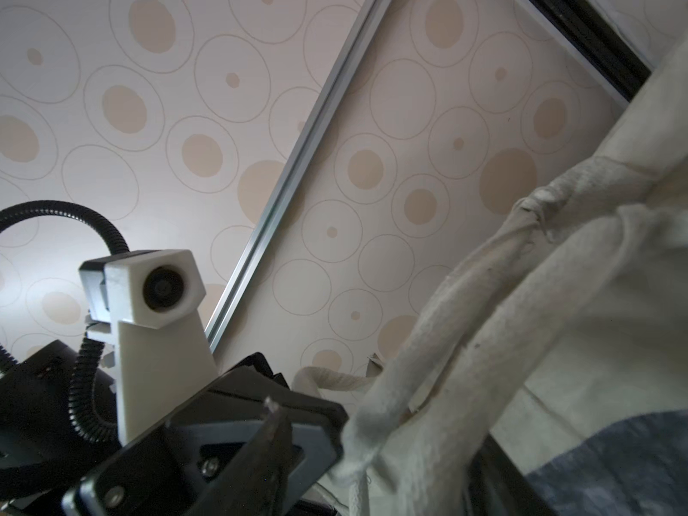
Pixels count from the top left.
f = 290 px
- What's the depth of the spot at <543, 43> in this frame? [cm] Reply in plain English.
- From where the picture was taken, the spot at <543, 43> is about 41.1 centimetres away.
- What's the as-the-crow-flies distance from the spot at <117, 178> to the spot at <193, 24>? [cm] Reply in plain English.
- The distance from the spot at <117, 178> to the spot at <193, 24> is 23.8 centimetres.
- I want to know how far the spot at <87, 126> is from the camera. [cm] Reply in plain English.
- Seen from the camera, the spot at <87, 126> lies at a depth of 44.9 centimetres.
- How far into the scene is the spot at <176, 105>, counting from the camera? [cm] Reply in plain English.
- The depth of the spot at <176, 105> is 44.0 centimetres.
- The spot at <45, 230> or the spot at <97, 23>: which one is nearer the camera? Reply in plain English.
- Weighing the spot at <45, 230> against the spot at <97, 23> for camera distance, the nearer is the spot at <97, 23>.
- Give the 3D distance separating the spot at <176, 105> and the spot at <45, 230>. [cm] Reply in plain English.
- As the crow flies, the spot at <176, 105> to the spot at <45, 230> is 28.4 centimetres.
- Estimate the true distance between the spot at <543, 43> and the spot at <87, 126>. [cm] Reply in plain English.
- A string stretched from the spot at <543, 43> to the spot at <87, 126> would measure 68.6 centimetres.
- Let me know the depth of the spot at <117, 178>. [cm] Reply in plain English.
- From where the picture was taken, the spot at <117, 178> is about 47.1 centimetres away.
